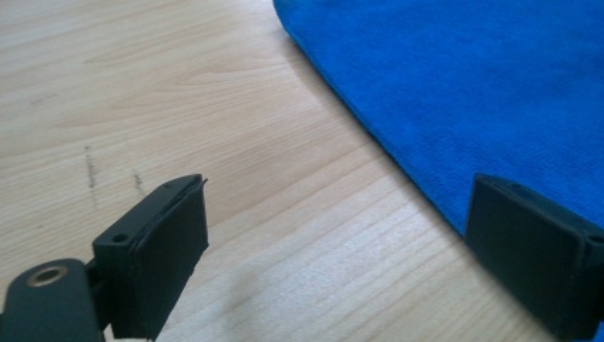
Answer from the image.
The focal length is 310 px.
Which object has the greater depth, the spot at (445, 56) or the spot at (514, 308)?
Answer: the spot at (445, 56)
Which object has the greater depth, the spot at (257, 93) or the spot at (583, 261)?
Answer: the spot at (257, 93)
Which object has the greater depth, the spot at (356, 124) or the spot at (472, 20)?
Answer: the spot at (472, 20)
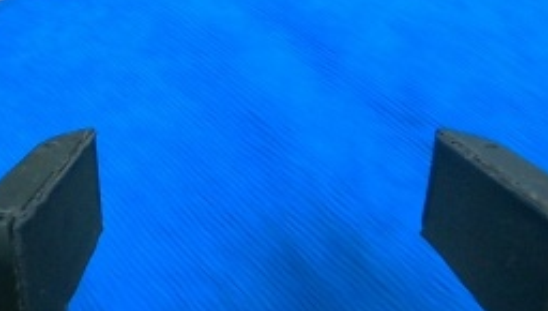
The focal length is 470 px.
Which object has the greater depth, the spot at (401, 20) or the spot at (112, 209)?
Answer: the spot at (401, 20)
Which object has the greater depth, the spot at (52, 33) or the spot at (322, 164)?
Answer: the spot at (52, 33)
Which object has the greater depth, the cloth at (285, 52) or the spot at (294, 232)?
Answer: the cloth at (285, 52)
